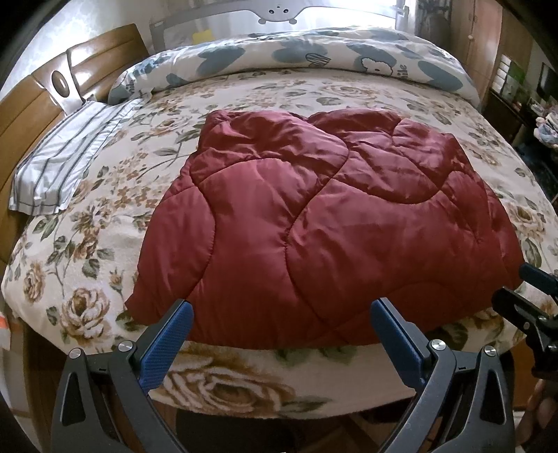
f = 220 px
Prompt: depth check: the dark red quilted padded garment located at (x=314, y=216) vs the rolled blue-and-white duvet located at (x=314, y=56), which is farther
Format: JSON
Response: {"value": "rolled blue-and-white duvet"}

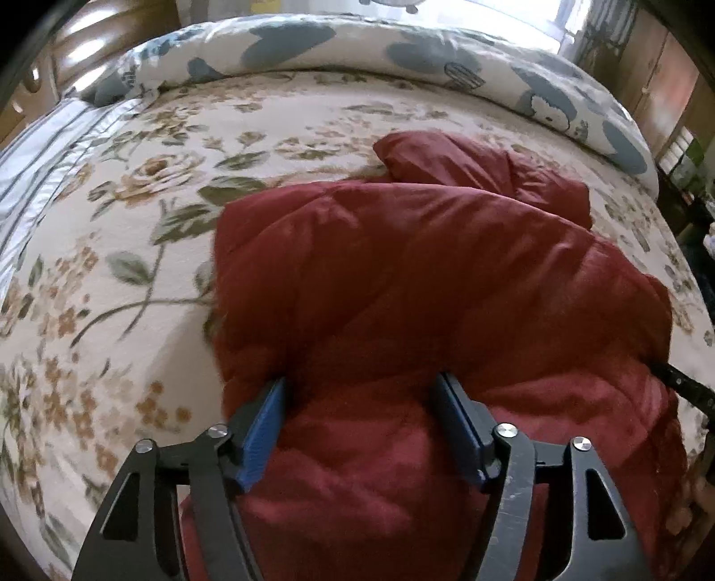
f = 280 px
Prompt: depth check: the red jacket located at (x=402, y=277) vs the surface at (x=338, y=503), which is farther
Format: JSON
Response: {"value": "red jacket located at (x=402, y=277)"}

